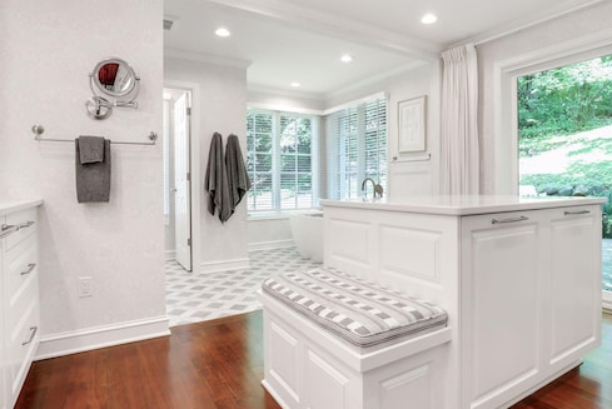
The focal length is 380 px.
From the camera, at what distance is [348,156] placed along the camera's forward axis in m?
6.04

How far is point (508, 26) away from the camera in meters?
3.37

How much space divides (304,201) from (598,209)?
475 cm

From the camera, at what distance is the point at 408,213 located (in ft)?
4.87

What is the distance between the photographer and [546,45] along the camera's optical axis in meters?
3.16

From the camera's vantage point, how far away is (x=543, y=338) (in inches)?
65.2

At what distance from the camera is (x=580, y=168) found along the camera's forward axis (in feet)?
10.2

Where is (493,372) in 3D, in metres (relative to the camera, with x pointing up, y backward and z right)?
(-0.65, -1.47, 0.74)

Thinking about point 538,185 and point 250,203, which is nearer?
point 538,185

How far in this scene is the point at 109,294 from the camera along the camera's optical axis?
2491 mm

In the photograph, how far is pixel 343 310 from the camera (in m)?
1.34

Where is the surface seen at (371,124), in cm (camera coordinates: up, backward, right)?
(120, -556, 98)

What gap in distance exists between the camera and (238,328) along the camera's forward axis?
2.72 m

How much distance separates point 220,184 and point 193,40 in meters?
1.53

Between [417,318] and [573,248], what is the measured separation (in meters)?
1.05

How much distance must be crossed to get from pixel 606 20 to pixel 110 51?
362 cm

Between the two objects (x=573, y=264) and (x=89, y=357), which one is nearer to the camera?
(x=573, y=264)

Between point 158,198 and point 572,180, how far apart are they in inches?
133

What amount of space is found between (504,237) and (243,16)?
2603 millimetres

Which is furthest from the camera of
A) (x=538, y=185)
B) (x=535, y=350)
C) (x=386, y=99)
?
(x=386, y=99)

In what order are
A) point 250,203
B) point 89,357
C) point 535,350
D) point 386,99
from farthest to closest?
point 250,203
point 386,99
point 89,357
point 535,350

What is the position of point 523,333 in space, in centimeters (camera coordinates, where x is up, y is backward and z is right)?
(-54, -156, 92)

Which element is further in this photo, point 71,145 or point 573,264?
point 71,145
